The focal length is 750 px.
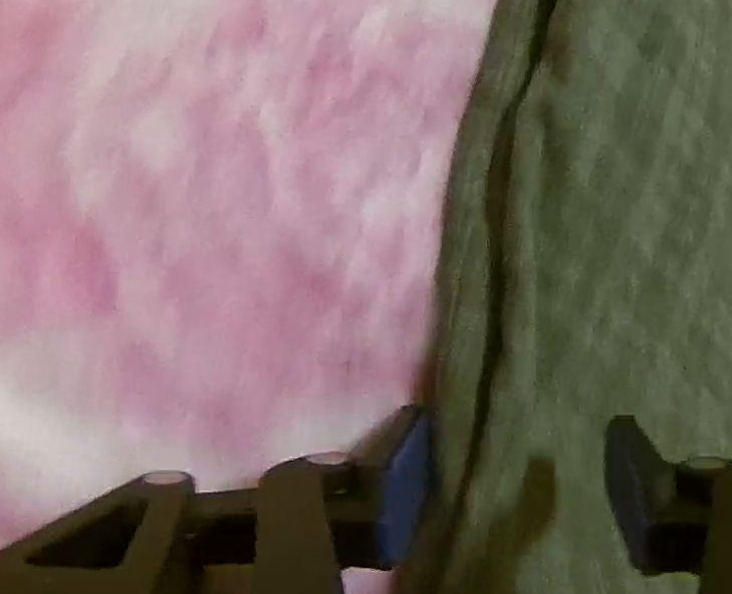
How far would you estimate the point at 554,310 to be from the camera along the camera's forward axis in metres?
0.18

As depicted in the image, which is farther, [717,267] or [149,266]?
[717,267]

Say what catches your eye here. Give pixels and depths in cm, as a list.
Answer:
- grey garment (660, 173): 20.2 cm

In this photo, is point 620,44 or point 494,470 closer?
point 494,470

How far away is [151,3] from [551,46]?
10.7 centimetres

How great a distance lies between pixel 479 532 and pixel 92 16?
130mm

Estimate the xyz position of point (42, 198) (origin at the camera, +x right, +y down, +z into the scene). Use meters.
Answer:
(-0.057, -0.016, 0.123)

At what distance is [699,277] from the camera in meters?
0.22

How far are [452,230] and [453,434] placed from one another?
49mm

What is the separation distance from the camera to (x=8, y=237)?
11.8 cm

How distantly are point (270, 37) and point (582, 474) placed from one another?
0.12 meters

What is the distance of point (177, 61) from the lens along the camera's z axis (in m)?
0.14

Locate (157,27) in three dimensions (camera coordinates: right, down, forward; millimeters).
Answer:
(-44, -53, 141)

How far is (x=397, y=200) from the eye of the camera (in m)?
0.17

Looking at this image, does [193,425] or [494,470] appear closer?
[193,425]

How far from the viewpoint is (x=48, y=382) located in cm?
11.8

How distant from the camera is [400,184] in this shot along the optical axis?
173 mm

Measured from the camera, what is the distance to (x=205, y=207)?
143 millimetres
